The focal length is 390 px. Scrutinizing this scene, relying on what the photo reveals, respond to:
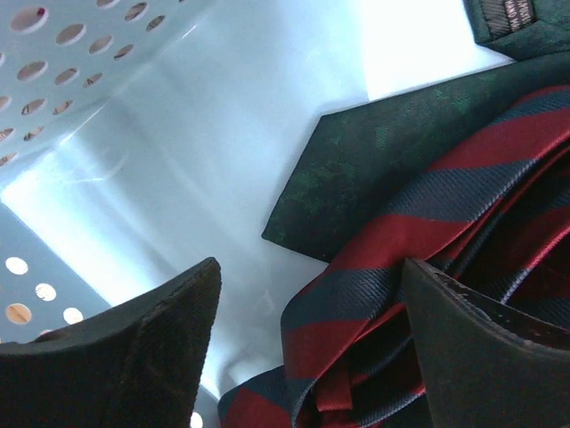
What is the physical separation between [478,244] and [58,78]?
0.14 metres

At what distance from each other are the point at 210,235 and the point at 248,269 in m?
0.02

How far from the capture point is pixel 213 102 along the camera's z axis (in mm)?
158

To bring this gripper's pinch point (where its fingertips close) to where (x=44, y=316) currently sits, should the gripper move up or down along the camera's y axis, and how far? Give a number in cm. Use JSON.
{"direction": "down", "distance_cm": 2.0}

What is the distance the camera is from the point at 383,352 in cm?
14.3

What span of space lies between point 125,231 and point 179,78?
7.0 cm

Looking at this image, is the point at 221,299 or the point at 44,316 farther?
the point at 221,299

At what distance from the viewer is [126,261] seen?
179 millimetres

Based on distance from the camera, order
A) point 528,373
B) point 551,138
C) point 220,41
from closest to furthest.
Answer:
point 528,373
point 551,138
point 220,41

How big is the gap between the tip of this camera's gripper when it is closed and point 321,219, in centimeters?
2.5

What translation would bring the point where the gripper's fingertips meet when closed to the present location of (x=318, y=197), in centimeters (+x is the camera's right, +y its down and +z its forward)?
(0.4, -2.7, 1.4)

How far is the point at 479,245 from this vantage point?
5.03 inches

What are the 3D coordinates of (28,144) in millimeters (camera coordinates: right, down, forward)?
(-93, -25, 147)

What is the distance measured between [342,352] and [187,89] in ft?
0.38

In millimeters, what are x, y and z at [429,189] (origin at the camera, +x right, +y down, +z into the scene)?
(51, -9, 132)

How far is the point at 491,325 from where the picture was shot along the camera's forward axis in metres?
0.08

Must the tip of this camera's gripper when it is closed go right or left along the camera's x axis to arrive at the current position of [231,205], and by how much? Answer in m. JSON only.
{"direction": "left", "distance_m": 0.034}

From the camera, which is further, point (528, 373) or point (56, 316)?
point (56, 316)

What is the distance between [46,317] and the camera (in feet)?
0.52

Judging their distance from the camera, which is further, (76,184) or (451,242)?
(76,184)

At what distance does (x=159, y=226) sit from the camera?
173 mm

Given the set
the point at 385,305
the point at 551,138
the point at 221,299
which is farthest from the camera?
the point at 221,299

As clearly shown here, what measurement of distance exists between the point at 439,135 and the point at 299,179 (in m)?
0.06

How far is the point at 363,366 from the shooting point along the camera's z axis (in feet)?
0.47

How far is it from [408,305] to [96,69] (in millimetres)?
135

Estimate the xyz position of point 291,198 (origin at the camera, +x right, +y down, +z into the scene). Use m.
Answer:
(0.003, -0.007, 0.164)

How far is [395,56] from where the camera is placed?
0.496 ft
